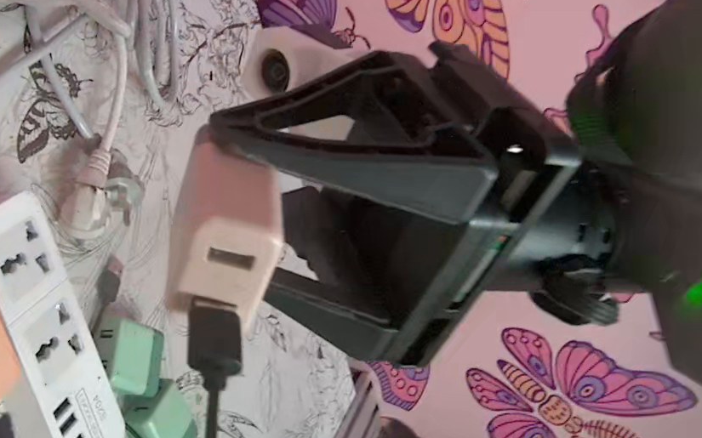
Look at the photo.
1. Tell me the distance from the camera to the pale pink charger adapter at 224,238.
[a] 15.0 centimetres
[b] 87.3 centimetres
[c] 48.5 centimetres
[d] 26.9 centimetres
a
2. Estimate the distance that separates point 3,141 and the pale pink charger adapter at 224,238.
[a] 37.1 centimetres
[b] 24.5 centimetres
b
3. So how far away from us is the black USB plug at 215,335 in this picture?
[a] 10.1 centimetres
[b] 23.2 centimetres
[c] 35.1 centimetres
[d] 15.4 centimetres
d
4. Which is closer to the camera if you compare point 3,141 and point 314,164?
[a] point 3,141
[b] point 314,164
b
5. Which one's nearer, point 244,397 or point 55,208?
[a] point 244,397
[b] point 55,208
b
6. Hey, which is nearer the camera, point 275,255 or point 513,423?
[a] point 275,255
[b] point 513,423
a
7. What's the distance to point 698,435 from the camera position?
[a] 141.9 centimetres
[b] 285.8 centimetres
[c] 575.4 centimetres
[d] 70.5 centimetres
d
